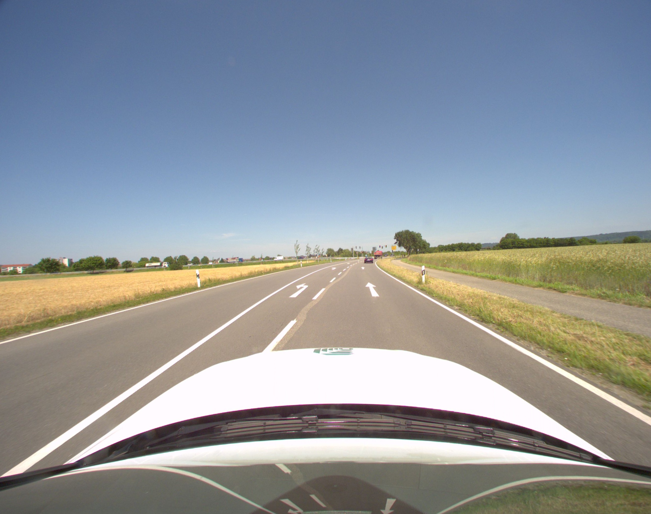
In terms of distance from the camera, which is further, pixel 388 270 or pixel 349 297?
pixel 388 270

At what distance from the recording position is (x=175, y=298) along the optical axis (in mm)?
9701

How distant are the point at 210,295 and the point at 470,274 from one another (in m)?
16.4

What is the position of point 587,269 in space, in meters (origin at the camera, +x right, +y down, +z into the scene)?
(11.16, 0.60, 10.57)

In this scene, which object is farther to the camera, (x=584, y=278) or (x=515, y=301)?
(x=584, y=278)

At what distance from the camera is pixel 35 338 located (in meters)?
4.88

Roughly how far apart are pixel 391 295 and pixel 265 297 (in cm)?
469

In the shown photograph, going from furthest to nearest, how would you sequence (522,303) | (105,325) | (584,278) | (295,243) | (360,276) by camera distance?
(295,243) > (360,276) > (584,278) > (522,303) > (105,325)

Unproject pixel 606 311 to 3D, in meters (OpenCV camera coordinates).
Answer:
(6.84, 1.37, 6.02)

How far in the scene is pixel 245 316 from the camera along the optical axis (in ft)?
20.5

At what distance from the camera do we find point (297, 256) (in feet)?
201

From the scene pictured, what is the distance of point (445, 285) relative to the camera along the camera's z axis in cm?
1096

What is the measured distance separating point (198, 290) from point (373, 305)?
899cm

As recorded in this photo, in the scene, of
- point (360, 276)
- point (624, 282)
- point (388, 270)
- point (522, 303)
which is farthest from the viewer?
point (388, 270)

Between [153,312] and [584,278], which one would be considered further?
[584,278]

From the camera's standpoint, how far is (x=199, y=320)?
6.03 meters

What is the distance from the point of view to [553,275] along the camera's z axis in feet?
39.4

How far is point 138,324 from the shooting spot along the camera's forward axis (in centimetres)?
574

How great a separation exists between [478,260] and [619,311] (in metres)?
14.5

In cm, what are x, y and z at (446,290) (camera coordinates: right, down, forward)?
(462, 135, 961)

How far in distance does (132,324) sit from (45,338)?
135 cm

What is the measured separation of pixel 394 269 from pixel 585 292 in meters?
15.2

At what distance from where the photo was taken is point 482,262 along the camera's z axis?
18.9 metres
